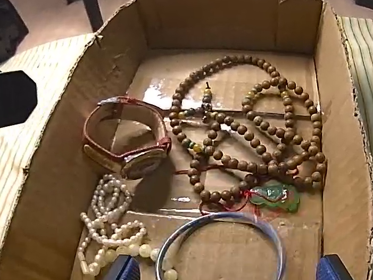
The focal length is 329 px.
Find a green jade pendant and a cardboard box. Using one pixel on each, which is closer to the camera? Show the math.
Green jade pendant: pixel (278, 196), depth ≈ 20.2 cm
Cardboard box: pixel (347, 98), depth ≈ 17.8 cm
Comparison: 17.8 < 20.2
Closer to the camera: cardboard box
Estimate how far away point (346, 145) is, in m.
0.176
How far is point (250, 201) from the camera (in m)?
0.203
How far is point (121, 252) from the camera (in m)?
0.185
